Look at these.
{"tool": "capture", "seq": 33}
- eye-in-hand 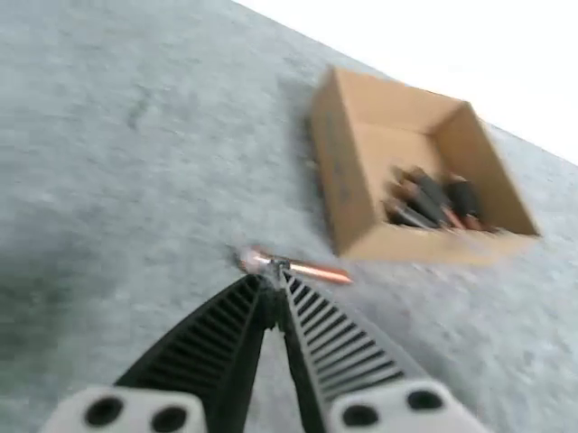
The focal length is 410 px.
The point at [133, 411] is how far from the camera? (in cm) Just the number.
7.2
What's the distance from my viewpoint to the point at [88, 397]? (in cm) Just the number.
7.4
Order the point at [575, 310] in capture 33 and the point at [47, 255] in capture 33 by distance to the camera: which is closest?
point at [47, 255] in capture 33
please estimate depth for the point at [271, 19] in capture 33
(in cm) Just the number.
43.8
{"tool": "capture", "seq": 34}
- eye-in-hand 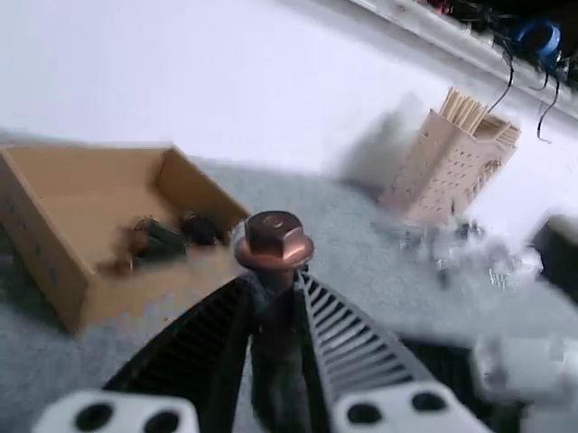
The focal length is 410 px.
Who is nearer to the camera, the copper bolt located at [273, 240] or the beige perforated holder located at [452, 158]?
copper bolt
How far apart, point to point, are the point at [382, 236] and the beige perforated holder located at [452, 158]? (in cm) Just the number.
15.8
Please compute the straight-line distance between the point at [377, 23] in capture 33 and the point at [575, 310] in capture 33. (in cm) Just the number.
32.6
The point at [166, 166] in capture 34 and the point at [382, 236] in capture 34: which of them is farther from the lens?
point at [382, 236] in capture 34
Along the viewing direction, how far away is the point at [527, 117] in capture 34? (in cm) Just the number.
73.2
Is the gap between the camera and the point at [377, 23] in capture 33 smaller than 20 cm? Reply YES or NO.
NO.
